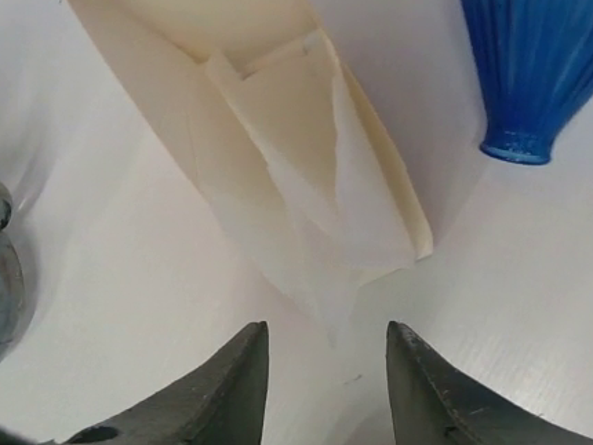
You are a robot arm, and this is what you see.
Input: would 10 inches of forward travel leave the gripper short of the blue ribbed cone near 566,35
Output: No
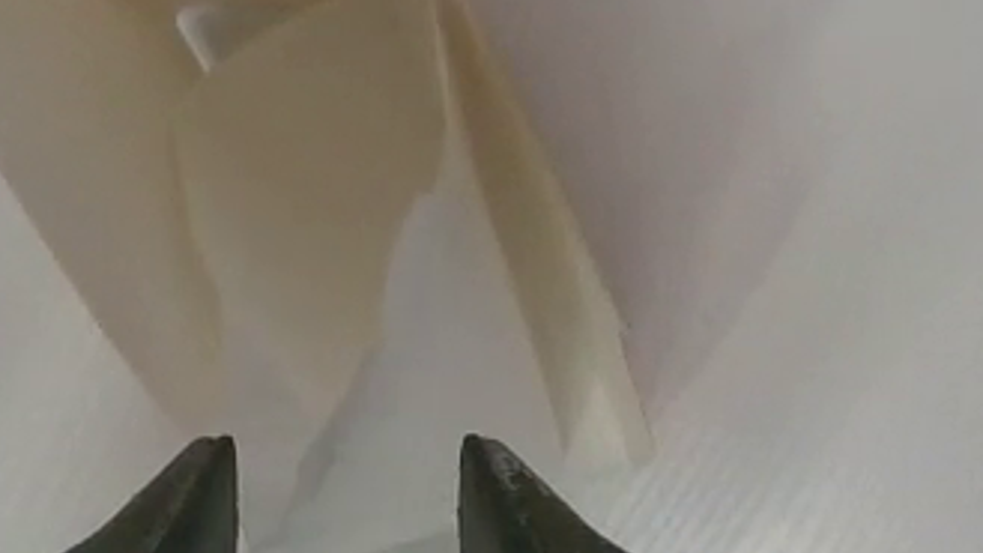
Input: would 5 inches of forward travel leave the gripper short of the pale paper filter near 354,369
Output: No
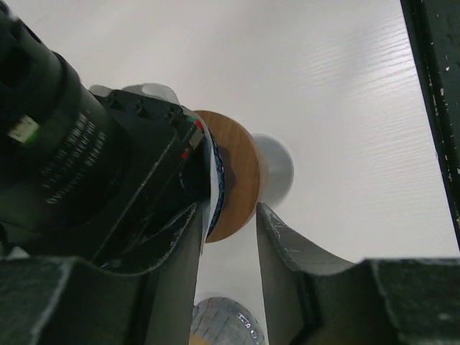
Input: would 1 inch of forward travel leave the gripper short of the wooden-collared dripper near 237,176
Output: Yes
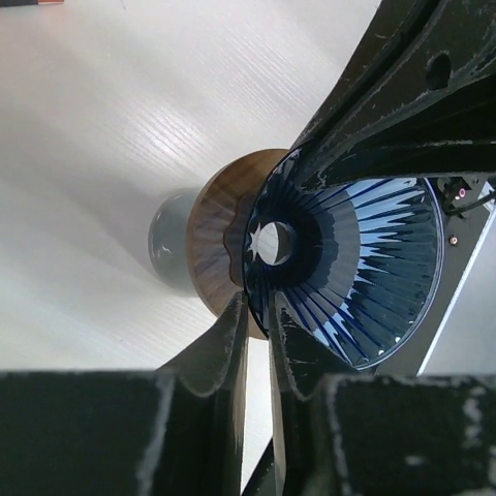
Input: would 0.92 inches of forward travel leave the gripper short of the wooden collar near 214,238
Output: Yes
